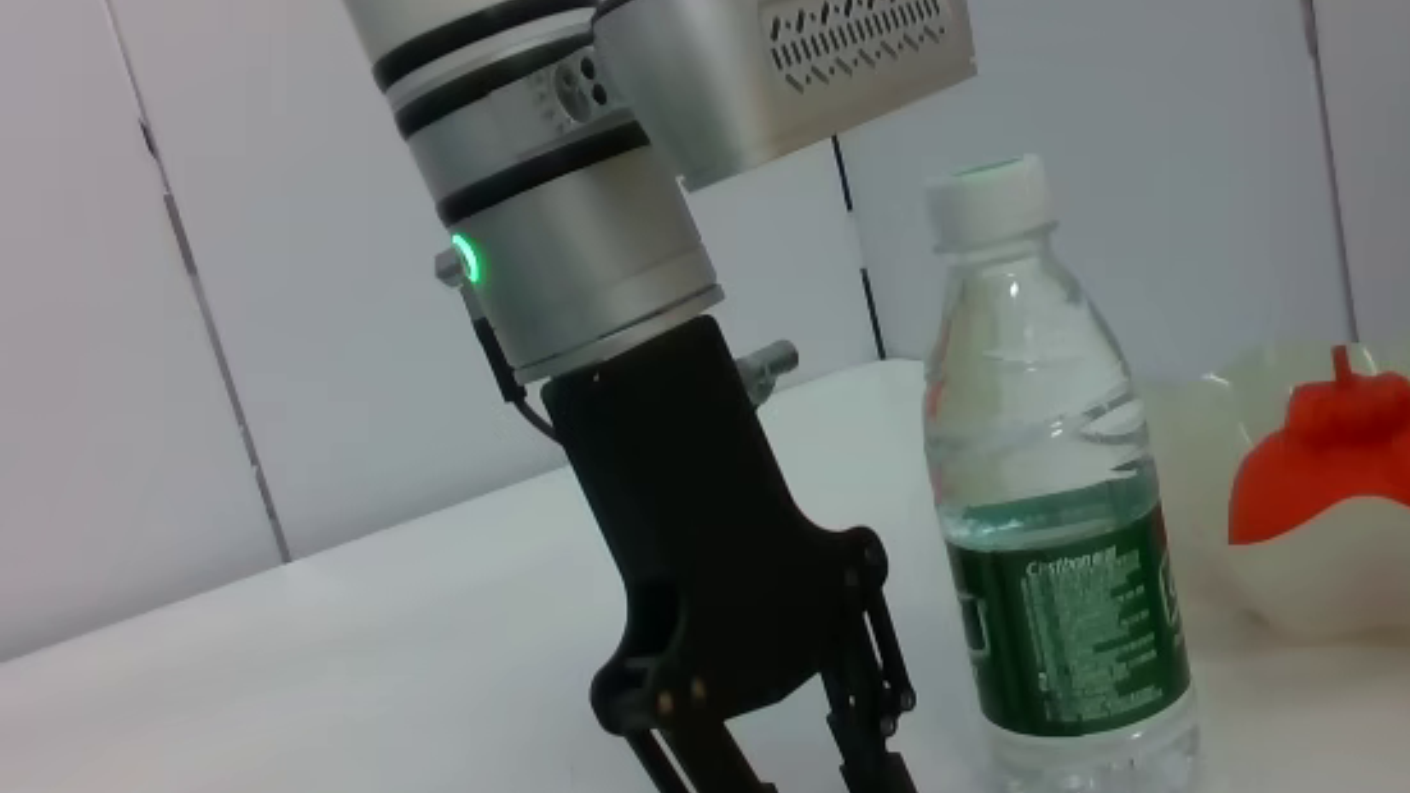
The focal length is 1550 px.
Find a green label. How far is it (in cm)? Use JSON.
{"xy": [1070, 620], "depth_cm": 40.9}
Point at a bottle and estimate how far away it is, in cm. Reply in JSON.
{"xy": [1037, 433], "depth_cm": 40.2}
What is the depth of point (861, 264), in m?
1.061
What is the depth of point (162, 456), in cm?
85.7
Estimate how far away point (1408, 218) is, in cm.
67.4
